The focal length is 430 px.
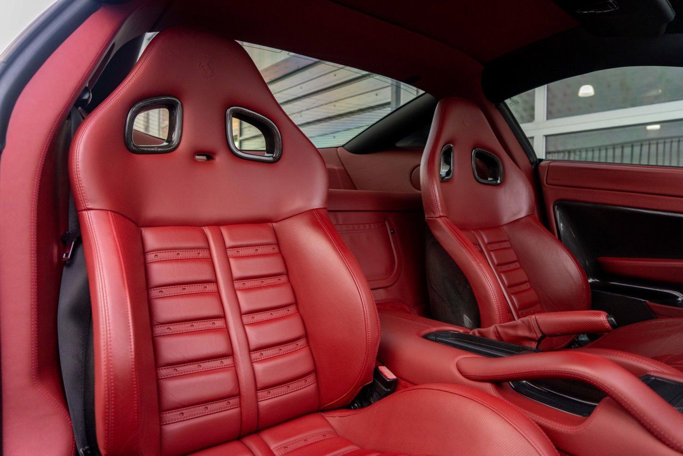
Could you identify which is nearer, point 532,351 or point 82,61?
point 82,61

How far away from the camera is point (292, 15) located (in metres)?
1.47

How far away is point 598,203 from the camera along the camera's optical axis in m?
2.08

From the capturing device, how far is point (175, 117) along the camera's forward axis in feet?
3.67

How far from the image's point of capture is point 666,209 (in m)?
1.87

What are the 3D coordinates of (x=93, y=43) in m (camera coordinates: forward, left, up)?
(1.00, 0.58, 0.43)

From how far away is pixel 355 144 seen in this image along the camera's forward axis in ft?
9.07

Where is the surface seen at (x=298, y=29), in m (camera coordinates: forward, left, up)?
(1.57, 0.16, 0.72)

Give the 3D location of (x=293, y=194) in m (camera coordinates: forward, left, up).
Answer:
(1.27, 0.14, 0.10)

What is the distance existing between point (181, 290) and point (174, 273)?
0.15 ft

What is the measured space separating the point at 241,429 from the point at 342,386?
0.89 ft

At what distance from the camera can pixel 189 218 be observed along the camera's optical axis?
1126 millimetres

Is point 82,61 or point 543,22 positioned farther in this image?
point 543,22

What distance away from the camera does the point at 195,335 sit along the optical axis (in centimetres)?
104

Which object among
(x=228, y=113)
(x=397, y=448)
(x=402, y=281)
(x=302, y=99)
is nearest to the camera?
(x=397, y=448)

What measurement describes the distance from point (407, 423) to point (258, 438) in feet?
1.26

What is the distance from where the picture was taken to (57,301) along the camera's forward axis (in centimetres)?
100

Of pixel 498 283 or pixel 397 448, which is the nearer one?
pixel 397 448

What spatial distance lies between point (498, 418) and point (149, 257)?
0.85 m

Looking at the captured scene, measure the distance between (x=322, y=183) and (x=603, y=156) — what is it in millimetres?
1947

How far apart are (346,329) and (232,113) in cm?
67

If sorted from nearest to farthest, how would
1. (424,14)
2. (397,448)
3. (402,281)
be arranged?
(397,448) < (424,14) < (402,281)

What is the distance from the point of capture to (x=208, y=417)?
3.33 feet
